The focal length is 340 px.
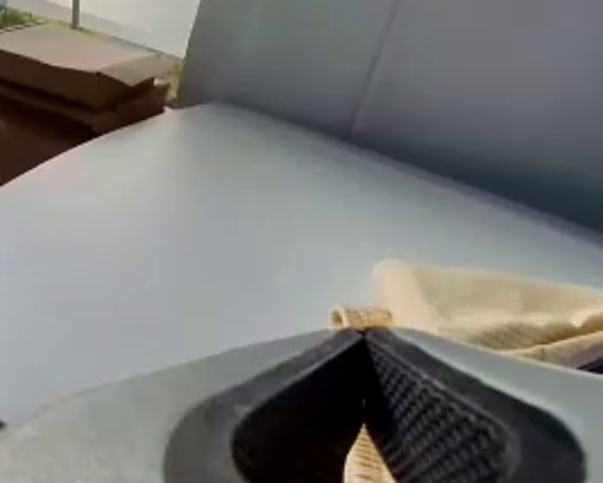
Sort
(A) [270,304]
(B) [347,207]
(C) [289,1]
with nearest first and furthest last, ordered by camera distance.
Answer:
(A) [270,304]
(B) [347,207]
(C) [289,1]

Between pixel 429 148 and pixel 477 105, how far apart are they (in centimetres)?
13.9

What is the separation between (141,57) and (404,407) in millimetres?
620

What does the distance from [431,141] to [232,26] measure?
46.9cm

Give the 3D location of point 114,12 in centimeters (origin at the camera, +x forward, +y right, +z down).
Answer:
(78.6, -55.5, -60.5)

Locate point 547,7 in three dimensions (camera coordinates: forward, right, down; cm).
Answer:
(48.0, 50.0, -46.8)

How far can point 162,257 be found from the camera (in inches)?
10.32

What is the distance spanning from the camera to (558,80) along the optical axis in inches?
22.01

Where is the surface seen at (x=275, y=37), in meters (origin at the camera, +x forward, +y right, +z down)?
(0.576, -0.061, -0.381)

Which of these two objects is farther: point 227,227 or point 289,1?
point 289,1

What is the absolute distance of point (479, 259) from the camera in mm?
393

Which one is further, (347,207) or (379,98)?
(379,98)

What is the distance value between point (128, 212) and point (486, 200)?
590 millimetres

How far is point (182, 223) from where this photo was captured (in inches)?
11.91

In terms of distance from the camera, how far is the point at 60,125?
0.423 meters

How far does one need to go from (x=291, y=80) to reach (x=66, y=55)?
0.391 meters

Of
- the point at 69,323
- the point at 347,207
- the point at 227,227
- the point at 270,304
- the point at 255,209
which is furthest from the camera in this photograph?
the point at 347,207

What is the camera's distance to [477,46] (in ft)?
1.797

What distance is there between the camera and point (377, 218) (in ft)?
1.365

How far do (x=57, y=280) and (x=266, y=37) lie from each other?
55.7 centimetres

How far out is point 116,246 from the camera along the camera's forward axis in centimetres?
25.5

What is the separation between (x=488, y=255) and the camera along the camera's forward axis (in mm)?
409
